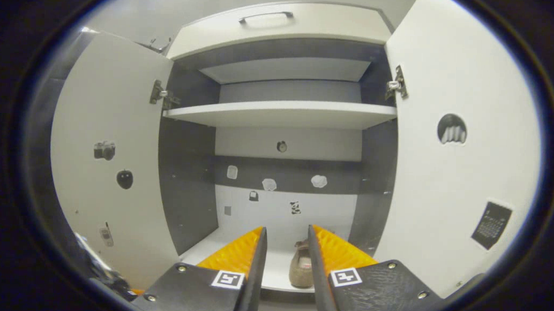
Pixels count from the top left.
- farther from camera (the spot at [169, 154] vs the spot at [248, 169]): spot at [248, 169]
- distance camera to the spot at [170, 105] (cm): 33.7
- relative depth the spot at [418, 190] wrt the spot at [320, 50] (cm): -12.1
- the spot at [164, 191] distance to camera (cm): 33.9
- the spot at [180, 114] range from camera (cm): 32.0
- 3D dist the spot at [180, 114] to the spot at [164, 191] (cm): 20.6
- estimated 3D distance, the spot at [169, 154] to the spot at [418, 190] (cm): 48.7
